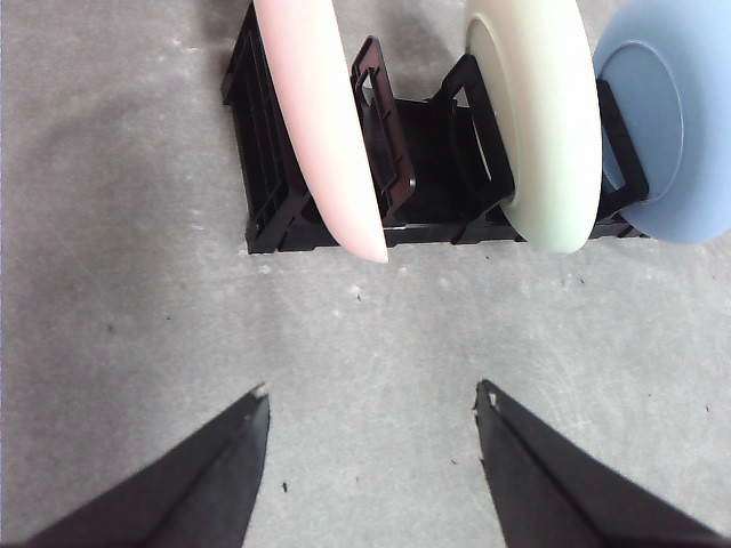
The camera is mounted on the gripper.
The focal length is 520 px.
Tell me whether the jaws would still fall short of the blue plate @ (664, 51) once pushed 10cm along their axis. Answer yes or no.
yes
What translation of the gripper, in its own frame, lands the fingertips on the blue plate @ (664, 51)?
Go 18.9cm right, 8.9cm up and 26.6cm forward.
